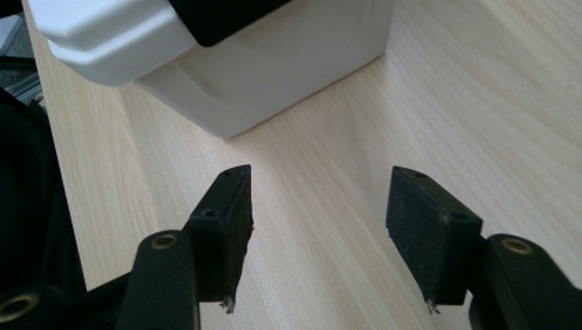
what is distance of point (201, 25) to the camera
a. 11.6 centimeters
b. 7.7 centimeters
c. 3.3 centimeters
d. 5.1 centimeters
a
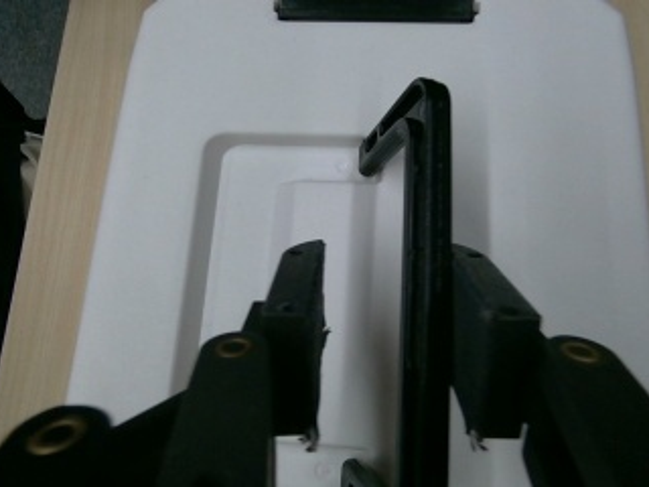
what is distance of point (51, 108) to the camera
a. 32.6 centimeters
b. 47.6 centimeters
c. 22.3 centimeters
a
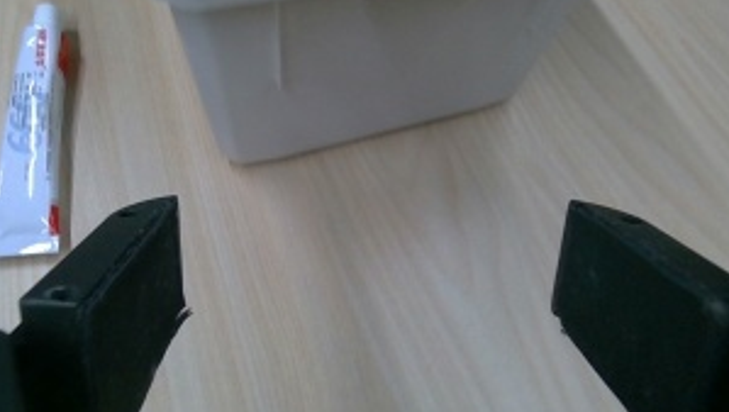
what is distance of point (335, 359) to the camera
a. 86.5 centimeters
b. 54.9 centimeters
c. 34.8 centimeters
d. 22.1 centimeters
d
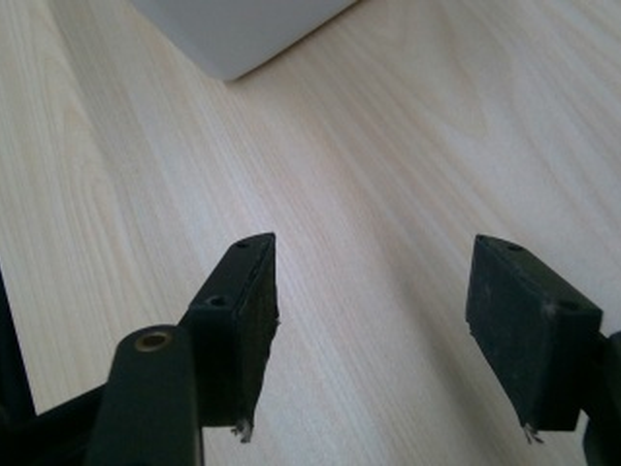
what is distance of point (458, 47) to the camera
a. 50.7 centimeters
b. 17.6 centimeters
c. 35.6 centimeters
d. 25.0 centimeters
b
